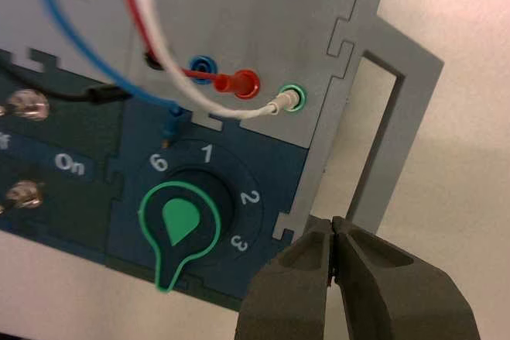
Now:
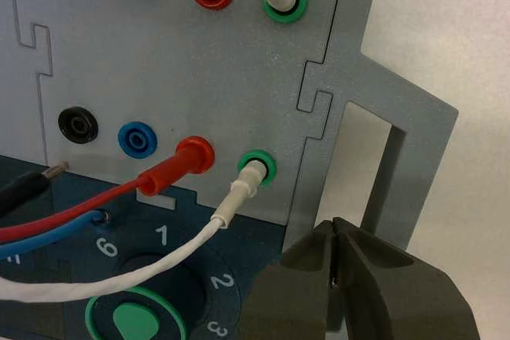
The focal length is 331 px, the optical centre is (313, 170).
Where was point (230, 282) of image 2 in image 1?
[256, 198]
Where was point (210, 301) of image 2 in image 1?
[236, 218]
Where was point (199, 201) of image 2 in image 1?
[241, 125]
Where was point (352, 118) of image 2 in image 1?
[358, 96]
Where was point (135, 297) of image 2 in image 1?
[184, 193]
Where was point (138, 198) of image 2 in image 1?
[193, 119]
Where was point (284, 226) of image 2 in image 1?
[307, 149]
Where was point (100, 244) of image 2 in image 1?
[154, 159]
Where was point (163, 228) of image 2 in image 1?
[208, 147]
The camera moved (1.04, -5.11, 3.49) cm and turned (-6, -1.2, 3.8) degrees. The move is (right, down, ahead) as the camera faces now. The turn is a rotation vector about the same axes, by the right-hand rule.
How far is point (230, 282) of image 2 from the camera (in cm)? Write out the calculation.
Match in image 1: (256, 198)
Lens distortion: small
Corrected for the turn = (256, 198) rotated by (6, 1.2, -3.8) degrees = (264, 167)
Disparity in y = 167 - 282 = -115 px
Pixels from centre = 167 - 170 = -3 px
Depth = (focal length · move down - pixels from centre · move ahead) / disparity = (331 · (-5.11) - (-3) · 3.49) / (-115) = (-1691.41 - (-10.47)) / (-115) = -1680.94 / (-115) = 14.6 cm
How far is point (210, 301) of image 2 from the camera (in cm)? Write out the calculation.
Match in image 1: (236, 218)
Lens distortion: small
Corrected for the turn = (236, 218) rotated by (6, 1.2, -3.8) degrees = (246, 188)
Disparity in y = 188 - 301 = -113 px
Pixels from centre = 188 - 170 = 18 px
Depth = (focal length · move down - pixels from centre · move ahead) / disparity = (331 · (-5.11) - 18 · 3.49) / (-113) = (-1691.41 - 62.82) / (-113) = -1754.23 / (-113) = 15.5 cm
